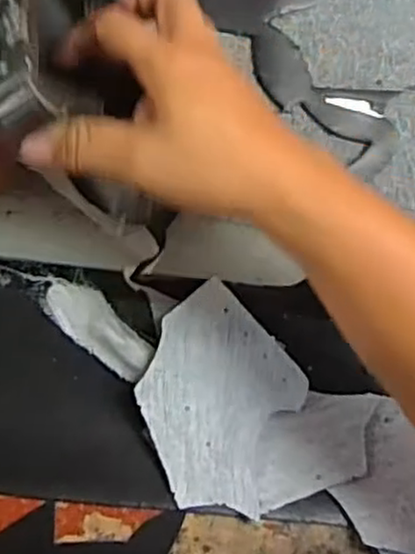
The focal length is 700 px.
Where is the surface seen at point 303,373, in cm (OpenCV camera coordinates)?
(6.0, 6.0, 44.3)

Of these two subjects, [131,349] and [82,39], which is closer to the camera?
[82,39]

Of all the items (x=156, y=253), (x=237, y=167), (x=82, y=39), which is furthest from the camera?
(x=156, y=253)

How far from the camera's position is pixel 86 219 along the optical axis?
417 mm

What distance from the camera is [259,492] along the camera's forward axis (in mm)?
430

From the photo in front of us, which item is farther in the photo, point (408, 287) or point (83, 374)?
point (83, 374)

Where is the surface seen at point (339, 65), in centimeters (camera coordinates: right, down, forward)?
(8.3, -13.3, 43.2)

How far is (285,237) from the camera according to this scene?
1.049 ft

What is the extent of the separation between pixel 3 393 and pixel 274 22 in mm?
284

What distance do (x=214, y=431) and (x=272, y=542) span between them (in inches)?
2.91

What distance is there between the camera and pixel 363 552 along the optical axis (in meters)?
0.43

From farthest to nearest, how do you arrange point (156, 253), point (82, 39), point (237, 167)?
1. point (156, 253)
2. point (82, 39)
3. point (237, 167)

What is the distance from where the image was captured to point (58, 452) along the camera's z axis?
0.45 m

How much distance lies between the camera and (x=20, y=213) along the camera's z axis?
0.41 metres

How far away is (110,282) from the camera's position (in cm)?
44.8

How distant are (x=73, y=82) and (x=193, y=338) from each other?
0.540 ft

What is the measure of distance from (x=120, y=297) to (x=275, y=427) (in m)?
0.13

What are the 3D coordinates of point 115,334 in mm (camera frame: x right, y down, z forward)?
(-57, 35, 436)

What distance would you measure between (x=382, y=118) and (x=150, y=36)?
0.576 ft

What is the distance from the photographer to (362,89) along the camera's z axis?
432 millimetres

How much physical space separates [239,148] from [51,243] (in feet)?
0.50

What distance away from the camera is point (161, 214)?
16.25 inches

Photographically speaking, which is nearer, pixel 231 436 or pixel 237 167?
pixel 237 167
